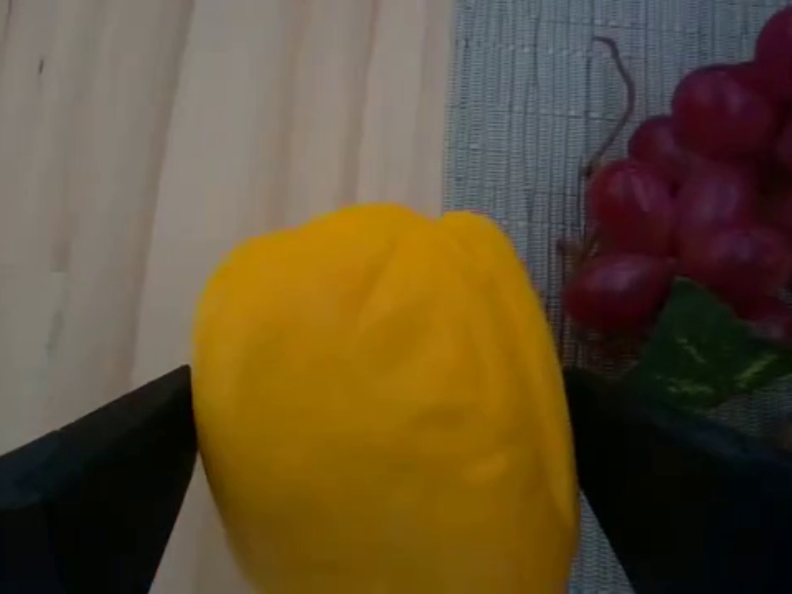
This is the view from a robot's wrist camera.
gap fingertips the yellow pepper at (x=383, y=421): 3 centimeters
